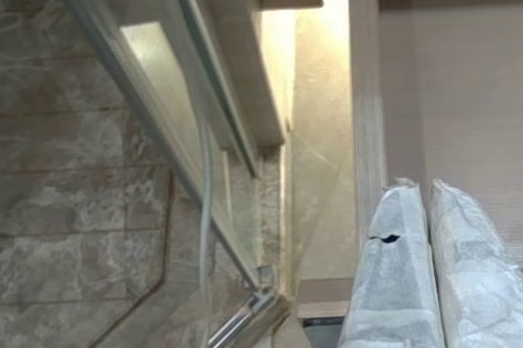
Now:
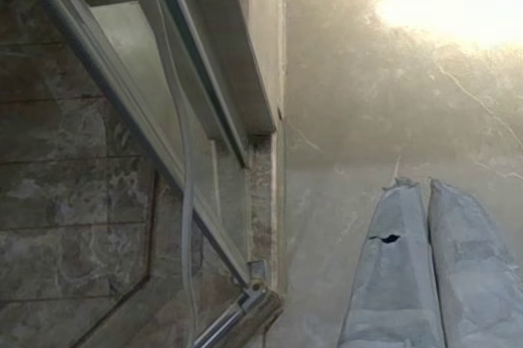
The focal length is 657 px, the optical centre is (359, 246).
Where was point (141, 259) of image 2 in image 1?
[156, 264]
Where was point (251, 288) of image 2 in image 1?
[261, 292]
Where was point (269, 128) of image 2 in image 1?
[278, 140]
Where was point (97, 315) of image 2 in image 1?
[115, 316]
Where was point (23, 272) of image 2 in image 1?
[45, 275]
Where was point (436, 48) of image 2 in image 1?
hidden
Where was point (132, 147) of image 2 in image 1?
[147, 157]
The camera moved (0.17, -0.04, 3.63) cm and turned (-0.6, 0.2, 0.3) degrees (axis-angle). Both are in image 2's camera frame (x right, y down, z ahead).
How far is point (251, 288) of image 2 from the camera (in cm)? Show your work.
In image 1: (261, 292)
Lens distortion: small
With the camera's turn undone = (261, 292) rotated by (0.6, -0.2, -0.3) degrees = (259, 286)
Parallax in x = 259 − 251 = 8 px, too small to triangulate
Depth by eye ≈ 64.0 cm
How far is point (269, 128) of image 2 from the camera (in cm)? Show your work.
In image 1: (278, 140)
Lens distortion: small
With the camera's turn undone = (278, 140) rotated by (0.6, -0.2, -0.3) degrees = (275, 133)
Parallax in x = 275 − 269 = 6 px, too small to triangulate
Depth by eye ≈ 70.7 cm
